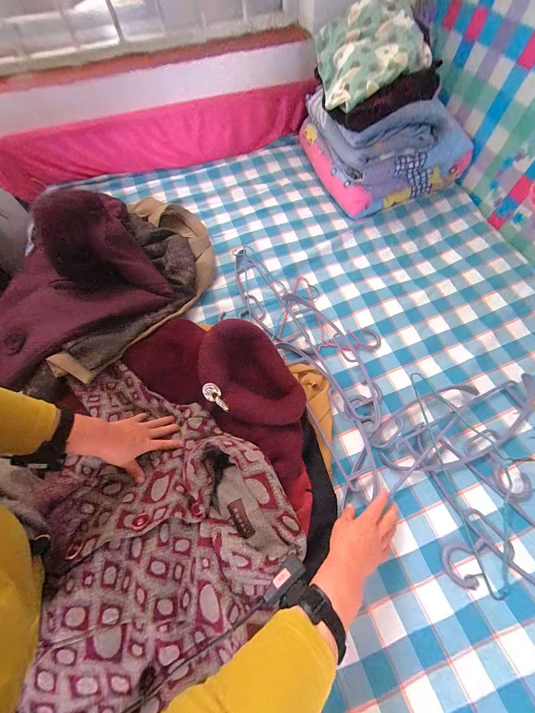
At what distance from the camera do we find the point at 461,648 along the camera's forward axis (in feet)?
1.359

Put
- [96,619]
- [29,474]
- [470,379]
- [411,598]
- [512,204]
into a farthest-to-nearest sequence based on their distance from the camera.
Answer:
1. [512,204]
2. [470,379]
3. [29,474]
4. [411,598]
5. [96,619]

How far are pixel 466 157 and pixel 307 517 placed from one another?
3.593 ft

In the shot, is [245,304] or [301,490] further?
[245,304]

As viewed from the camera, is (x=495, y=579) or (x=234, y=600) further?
(x=495, y=579)

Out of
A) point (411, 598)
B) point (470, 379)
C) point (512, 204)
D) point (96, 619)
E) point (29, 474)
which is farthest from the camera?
point (512, 204)

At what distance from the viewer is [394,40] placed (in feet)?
2.155

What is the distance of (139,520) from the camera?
0.442 meters

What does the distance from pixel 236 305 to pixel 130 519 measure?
1.742ft

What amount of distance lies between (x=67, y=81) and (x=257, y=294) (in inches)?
34.35

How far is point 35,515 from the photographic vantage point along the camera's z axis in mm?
463

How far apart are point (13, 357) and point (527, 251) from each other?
137.9cm

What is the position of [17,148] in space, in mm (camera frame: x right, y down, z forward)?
(-781, -650, 822)

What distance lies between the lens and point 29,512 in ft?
1.527

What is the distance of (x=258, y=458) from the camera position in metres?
0.464

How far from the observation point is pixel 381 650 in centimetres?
41.7

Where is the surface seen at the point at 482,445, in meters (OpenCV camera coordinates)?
(0.440, 0.181, 0.537)

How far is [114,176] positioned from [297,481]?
3.772 ft

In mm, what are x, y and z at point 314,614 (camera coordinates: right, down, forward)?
(56, 311, 317)

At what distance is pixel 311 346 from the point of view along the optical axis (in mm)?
675

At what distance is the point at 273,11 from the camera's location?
3.047 feet

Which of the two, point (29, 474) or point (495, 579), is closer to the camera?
point (495, 579)

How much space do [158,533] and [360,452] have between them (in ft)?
1.329
